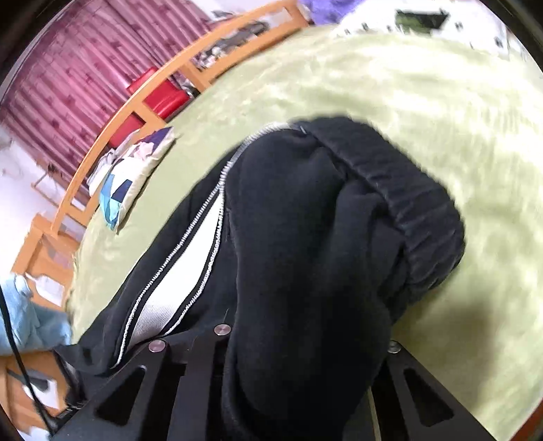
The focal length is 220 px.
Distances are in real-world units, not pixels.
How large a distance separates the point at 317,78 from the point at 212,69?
0.72 meters

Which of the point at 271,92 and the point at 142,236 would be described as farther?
the point at 271,92

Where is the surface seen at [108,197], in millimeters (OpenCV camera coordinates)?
(-482, -75, 499)

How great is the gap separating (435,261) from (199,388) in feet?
0.35

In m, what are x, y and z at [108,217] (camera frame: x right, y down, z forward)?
(-0.471, -0.015, 0.492)

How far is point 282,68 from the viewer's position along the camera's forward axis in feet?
1.71

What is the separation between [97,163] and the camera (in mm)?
1541

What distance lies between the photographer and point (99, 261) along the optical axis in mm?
511

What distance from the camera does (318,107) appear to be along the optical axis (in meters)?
0.29

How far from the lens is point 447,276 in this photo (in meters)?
0.10

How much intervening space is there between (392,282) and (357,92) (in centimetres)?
29.4

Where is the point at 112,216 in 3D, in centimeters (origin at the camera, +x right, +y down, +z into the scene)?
(-44.5, -1.7, 48.4)

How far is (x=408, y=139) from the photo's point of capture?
0.17 metres

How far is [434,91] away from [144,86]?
1021 mm

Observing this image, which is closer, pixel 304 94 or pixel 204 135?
pixel 304 94

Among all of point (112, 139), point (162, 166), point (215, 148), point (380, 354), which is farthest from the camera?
point (112, 139)

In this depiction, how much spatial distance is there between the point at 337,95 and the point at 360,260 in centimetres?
30.2

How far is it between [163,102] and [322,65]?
1893 mm

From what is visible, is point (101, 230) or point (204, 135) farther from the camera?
point (101, 230)

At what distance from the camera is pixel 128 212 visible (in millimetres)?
535

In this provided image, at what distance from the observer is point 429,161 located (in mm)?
150

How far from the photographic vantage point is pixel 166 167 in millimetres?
514

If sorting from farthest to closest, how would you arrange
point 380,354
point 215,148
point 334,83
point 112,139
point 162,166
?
point 112,139
point 162,166
point 215,148
point 334,83
point 380,354
